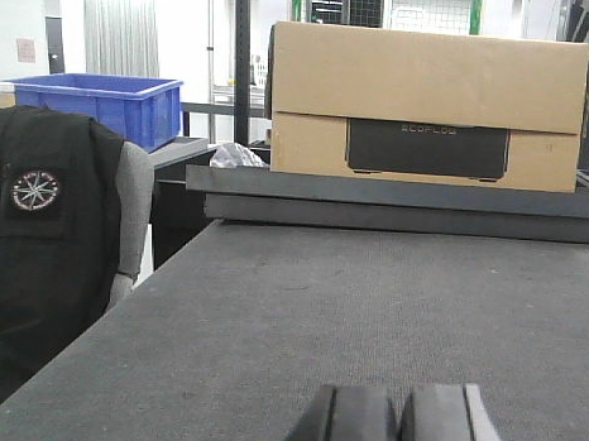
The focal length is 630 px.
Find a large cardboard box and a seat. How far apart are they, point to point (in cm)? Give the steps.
Large cardboard box: pixel (427, 100), depth: about 91.8 cm
Seat: pixel (132, 211), depth: about 112.7 cm
Difference in the image plane: about 53.8 cm
Depth difference = 112.7 - 91.8 = 20.9 cm
Distance = sqrt(difference in the image plane^2 + depth difference^2) = sqrt(53.8^2 + 20.9^2) = 57.7 cm
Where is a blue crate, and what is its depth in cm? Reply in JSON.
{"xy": [100, 100], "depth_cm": 152.4}
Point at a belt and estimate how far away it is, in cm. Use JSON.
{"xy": [503, 302], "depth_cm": 67.7}
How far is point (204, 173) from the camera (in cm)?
91.9
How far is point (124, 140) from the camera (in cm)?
116.7
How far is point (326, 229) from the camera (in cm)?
93.2
